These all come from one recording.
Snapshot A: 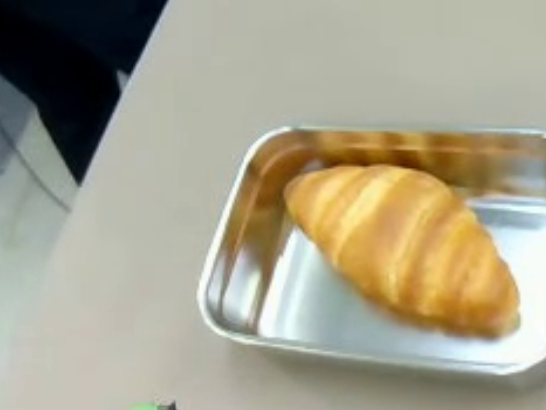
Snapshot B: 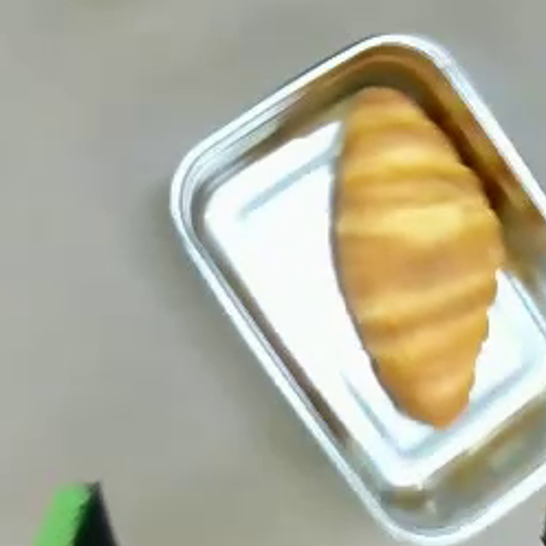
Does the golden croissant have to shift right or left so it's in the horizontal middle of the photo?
left
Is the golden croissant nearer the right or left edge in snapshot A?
right
